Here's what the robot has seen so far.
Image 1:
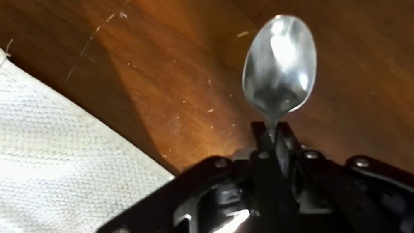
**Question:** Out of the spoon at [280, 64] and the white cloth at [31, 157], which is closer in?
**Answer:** The spoon

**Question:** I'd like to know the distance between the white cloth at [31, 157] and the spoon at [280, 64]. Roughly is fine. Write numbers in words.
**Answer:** Twenty centimetres

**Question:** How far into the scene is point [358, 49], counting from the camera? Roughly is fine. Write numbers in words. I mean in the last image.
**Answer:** Nineteen centimetres

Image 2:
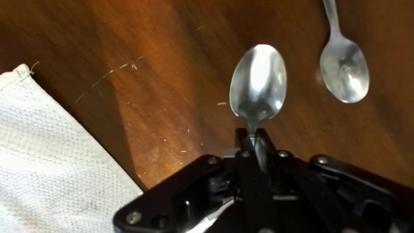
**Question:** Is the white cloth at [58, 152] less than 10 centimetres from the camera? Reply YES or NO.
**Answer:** NO

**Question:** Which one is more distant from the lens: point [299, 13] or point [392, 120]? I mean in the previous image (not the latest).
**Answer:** Point [392, 120]

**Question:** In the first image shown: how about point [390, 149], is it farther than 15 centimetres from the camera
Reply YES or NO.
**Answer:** YES

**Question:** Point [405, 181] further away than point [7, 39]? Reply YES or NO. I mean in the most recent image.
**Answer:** YES

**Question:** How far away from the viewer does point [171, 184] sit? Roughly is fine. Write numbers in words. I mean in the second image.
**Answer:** Ten centimetres

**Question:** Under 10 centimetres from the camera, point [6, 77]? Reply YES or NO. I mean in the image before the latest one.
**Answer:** NO

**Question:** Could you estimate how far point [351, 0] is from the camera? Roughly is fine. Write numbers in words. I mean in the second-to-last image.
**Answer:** Eighteen centimetres

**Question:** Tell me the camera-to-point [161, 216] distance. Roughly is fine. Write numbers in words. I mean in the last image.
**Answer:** Nine centimetres

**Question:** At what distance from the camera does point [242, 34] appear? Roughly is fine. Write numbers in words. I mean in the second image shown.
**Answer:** Seventeen centimetres

